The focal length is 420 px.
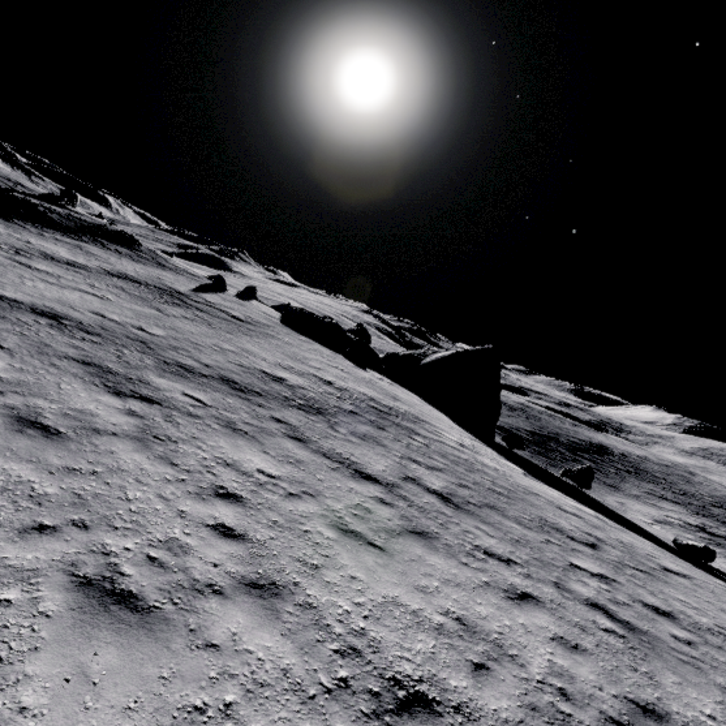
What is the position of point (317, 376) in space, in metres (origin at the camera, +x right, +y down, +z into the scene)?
(-2.22, 0.63, 20.20)

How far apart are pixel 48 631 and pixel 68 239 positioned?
37.3m

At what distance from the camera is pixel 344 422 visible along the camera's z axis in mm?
14388

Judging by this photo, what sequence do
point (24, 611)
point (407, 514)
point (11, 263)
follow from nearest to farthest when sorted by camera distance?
1. point (24, 611)
2. point (407, 514)
3. point (11, 263)

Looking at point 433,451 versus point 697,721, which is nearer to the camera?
point 697,721

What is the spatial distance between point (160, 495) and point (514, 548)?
25.4ft

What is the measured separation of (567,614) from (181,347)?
46.7 ft

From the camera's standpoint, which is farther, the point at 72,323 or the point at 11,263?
the point at 11,263

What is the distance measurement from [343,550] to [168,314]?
682 inches

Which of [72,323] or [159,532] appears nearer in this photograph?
[159,532]

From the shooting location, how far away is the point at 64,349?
1087cm

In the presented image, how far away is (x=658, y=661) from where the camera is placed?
764 centimetres

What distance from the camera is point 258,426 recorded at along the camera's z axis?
1105 cm

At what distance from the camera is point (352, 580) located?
6471mm

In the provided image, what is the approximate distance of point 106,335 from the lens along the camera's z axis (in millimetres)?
13526

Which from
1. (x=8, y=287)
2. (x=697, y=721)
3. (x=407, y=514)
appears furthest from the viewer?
(x=8, y=287)

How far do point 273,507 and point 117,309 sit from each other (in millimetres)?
14395

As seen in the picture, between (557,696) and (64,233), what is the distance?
41.6 metres

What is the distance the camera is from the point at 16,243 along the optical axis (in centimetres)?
2363

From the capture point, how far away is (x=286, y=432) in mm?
11443

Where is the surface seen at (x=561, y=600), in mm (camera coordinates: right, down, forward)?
(3858, 4621, 8392)

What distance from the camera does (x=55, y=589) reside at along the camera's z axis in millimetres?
4377

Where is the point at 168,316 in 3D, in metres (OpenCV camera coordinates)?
(-9.57, -2.30, 20.32)
